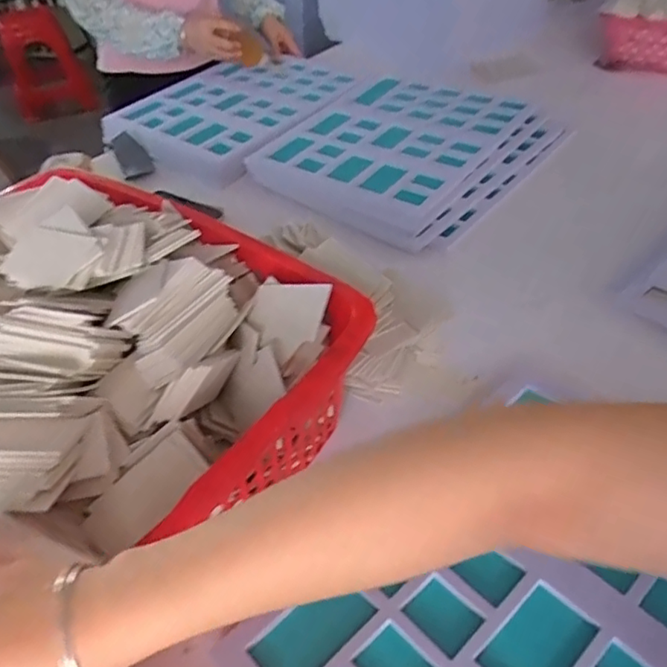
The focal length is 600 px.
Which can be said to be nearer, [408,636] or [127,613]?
[127,613]

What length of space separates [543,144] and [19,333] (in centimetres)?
85.4

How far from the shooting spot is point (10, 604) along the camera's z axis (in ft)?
0.983

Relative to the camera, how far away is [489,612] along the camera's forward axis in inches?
18.88

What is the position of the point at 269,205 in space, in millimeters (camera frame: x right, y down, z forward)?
(-107, -216, 1002)

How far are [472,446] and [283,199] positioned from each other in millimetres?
774

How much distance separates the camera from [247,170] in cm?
102.4

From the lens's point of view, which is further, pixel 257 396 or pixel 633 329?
pixel 633 329

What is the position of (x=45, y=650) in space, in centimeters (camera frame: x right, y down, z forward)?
(-14.0, 15.4, 29.0)

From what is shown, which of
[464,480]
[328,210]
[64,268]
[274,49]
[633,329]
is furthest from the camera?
[274,49]

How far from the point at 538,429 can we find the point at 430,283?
615mm

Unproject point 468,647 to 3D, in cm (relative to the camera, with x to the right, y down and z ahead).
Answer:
(10.5, 24.4, 46.4)

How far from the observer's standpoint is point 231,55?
3.695 feet

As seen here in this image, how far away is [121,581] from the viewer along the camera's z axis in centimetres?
28.9

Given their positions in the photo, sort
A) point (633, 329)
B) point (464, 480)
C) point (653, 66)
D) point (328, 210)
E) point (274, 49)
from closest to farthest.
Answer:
1. point (464, 480)
2. point (633, 329)
3. point (328, 210)
4. point (653, 66)
5. point (274, 49)

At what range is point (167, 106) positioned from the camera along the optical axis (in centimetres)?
120.0

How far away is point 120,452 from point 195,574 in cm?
21.0

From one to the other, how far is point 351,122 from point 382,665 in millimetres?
900

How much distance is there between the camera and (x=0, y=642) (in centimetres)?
28.5

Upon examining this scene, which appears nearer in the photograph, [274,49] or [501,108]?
[501,108]

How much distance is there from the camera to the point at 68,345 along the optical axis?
482mm

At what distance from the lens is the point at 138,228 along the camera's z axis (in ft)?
1.870

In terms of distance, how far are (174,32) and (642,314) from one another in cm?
99.4
